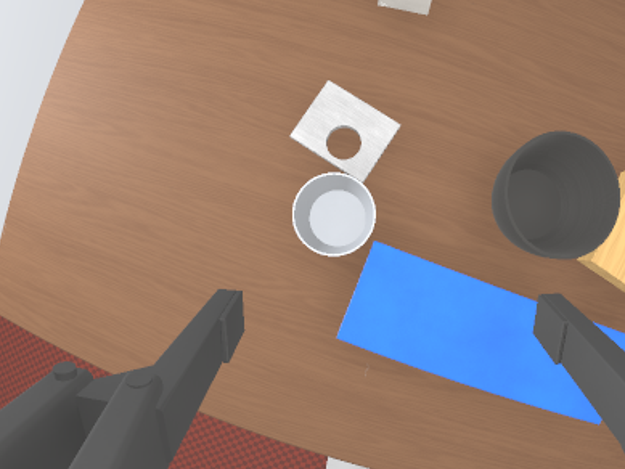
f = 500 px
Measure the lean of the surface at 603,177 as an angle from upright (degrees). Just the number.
2

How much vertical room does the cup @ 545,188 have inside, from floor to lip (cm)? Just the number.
8.2

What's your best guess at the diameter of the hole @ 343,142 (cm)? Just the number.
3.0

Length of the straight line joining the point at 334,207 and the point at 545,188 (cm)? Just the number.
18.5

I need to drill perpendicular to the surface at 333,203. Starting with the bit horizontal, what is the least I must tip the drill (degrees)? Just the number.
90

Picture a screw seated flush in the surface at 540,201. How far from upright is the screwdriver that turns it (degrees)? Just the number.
0

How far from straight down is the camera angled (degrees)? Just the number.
6

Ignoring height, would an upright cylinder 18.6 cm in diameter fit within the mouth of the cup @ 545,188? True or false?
false

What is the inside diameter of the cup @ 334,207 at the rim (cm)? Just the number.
5.9

